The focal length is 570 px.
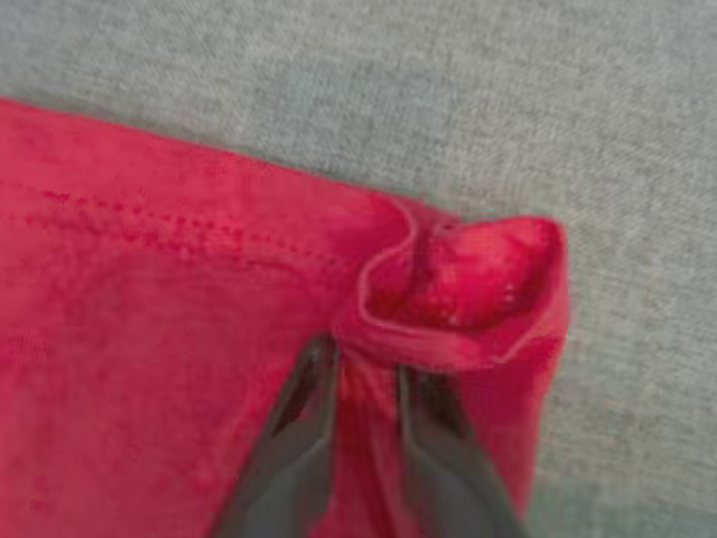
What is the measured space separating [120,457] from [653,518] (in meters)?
0.100

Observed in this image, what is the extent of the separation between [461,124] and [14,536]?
12.3cm

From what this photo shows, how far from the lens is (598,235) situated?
11.0 centimetres

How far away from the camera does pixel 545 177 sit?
0.369ft

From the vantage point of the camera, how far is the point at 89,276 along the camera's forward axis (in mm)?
111

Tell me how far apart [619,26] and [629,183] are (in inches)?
1.27

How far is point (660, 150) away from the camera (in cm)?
11.2

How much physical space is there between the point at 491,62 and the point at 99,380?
0.337ft

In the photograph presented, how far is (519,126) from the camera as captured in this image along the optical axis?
0.114 m

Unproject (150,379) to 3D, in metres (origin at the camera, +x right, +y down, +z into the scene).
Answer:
(-0.040, 0.021, 0.109)

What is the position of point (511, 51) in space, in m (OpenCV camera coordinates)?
(0.031, -0.043, 0.116)

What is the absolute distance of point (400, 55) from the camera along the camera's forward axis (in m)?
0.116

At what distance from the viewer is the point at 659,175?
0.111 metres

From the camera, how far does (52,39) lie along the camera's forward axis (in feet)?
0.377

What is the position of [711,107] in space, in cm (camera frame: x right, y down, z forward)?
(6.9, -3.1, 11.3)

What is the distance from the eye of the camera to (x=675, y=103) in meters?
0.113

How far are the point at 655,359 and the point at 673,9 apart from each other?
2.71 inches

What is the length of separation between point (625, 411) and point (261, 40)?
3.96 inches
